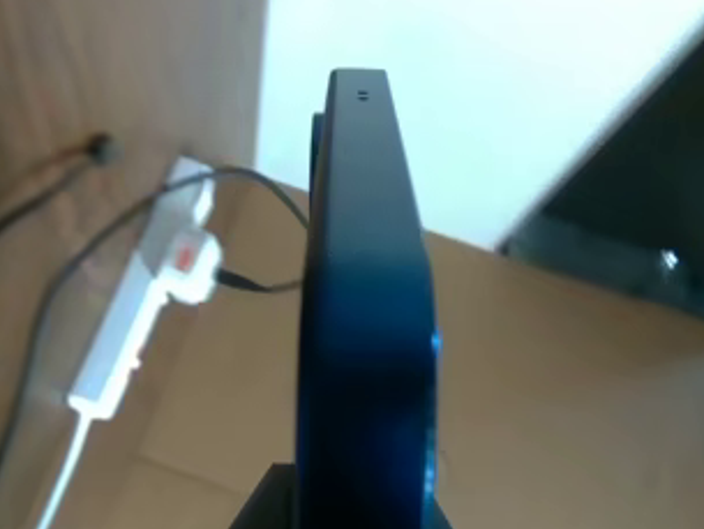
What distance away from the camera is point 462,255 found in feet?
3.453

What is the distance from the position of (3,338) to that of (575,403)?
790 millimetres

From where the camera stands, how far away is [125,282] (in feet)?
1.799

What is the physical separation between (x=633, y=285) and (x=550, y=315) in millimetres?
137

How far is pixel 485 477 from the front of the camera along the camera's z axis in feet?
3.140

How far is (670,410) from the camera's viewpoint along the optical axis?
999 mm

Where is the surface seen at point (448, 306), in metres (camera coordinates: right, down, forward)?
(0.132, 0.056, 1.027)

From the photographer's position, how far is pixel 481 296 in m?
1.033

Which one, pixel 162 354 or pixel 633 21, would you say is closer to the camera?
pixel 633 21

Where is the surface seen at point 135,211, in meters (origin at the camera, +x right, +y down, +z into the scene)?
(-0.152, -0.037, 0.524)

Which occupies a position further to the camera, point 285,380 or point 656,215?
point 656,215

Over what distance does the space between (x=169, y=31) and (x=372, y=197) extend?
0.403 m

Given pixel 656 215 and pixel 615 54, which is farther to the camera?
pixel 656 215

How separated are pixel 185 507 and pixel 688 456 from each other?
647mm

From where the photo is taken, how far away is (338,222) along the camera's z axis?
0.253 feet

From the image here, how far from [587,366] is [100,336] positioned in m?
0.691

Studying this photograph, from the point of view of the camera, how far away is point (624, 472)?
970 millimetres

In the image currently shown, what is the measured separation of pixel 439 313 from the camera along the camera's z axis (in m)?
1.023

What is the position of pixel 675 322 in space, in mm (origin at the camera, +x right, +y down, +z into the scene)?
(447, 79, 1038)

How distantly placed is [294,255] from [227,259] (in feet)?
0.305

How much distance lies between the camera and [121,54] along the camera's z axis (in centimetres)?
38.4

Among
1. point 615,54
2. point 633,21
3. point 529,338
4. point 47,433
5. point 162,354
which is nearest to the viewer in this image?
point 47,433

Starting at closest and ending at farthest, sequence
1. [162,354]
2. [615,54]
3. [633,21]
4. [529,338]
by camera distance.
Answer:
[633,21]
[615,54]
[162,354]
[529,338]
